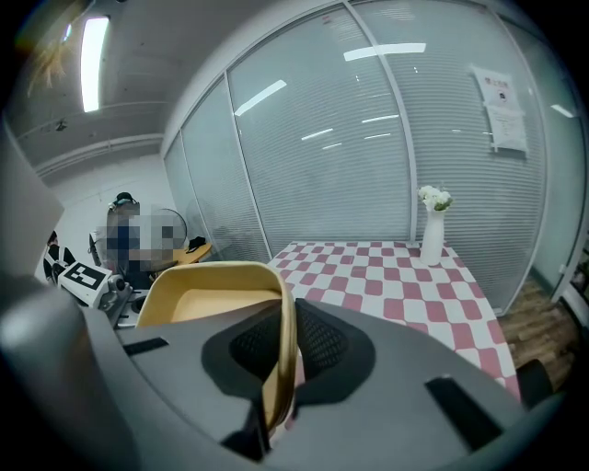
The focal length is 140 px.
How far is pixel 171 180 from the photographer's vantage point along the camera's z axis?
73.38 inches

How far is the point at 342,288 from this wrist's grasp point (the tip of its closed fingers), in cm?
45.7

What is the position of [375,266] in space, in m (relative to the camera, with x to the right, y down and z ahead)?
(0.353, 0.153, 0.551)

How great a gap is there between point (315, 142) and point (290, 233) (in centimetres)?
64.9

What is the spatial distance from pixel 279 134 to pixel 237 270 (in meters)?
0.95

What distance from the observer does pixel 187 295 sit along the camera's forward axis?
136 millimetres

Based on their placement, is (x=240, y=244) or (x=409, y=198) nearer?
(x=409, y=198)

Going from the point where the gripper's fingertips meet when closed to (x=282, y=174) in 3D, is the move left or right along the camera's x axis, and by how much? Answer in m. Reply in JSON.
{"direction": "left", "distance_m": 0.074}

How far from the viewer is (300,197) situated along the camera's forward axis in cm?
90.2

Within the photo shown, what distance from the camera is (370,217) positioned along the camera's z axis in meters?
0.73

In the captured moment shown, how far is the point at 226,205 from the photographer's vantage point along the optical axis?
131.9 cm

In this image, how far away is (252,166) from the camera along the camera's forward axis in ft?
3.23

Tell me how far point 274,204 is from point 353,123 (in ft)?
2.41

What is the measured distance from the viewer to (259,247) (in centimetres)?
131.8

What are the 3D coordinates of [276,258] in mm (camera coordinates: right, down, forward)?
(-113, 167, 832)

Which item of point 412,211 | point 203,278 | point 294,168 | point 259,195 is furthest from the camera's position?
point 259,195

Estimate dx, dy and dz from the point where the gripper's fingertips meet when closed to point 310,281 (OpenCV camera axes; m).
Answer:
(0.074, 0.160, 0.469)

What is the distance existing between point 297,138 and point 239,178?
23.89 inches

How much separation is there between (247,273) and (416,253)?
0.75m

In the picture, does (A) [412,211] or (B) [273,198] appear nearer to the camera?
(A) [412,211]

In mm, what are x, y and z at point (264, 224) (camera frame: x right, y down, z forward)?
(-259, -58, 1157)

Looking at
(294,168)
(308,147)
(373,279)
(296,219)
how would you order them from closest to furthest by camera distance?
(373,279), (308,147), (294,168), (296,219)

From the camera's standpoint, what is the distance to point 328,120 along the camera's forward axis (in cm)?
63.3

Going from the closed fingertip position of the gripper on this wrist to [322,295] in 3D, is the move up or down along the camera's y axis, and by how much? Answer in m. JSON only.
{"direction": "down", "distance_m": 0.184}

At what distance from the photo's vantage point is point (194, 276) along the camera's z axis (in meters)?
0.14

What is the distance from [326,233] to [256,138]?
84.7cm
